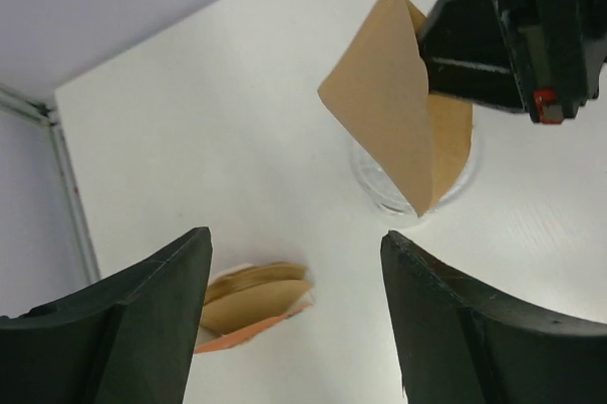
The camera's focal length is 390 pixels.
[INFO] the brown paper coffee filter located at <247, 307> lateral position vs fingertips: left by 5.5 cm
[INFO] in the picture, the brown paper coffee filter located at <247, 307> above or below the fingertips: below
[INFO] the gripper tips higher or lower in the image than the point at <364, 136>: lower
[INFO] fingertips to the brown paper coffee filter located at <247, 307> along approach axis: 11.3 cm
